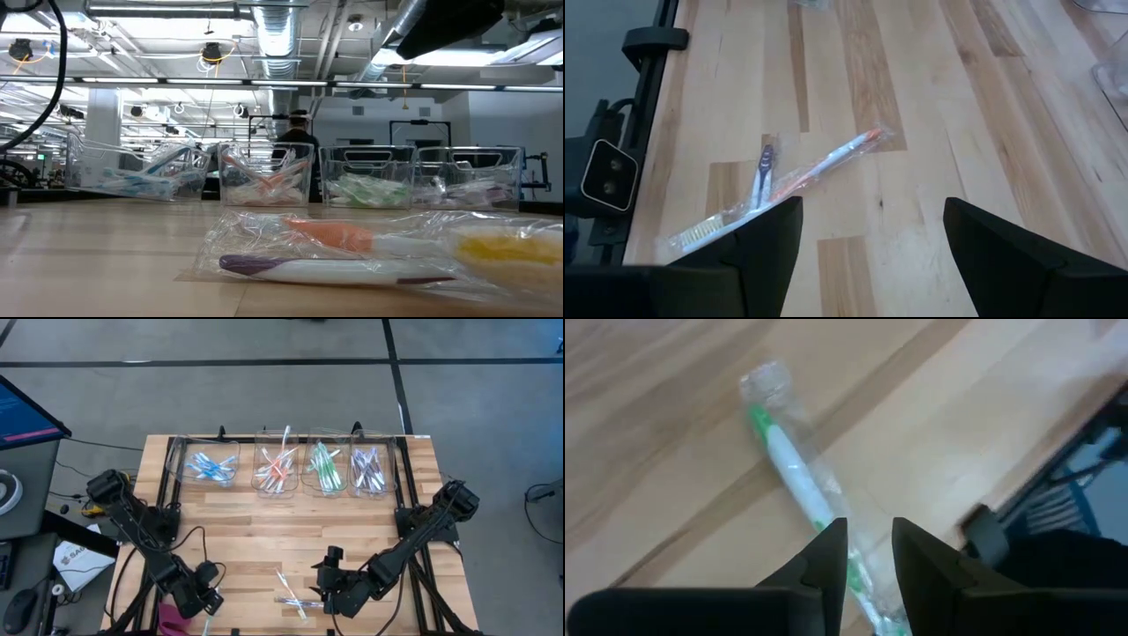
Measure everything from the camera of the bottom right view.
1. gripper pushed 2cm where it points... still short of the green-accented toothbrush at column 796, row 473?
yes
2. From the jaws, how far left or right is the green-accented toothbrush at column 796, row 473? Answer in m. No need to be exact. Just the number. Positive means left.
0.04
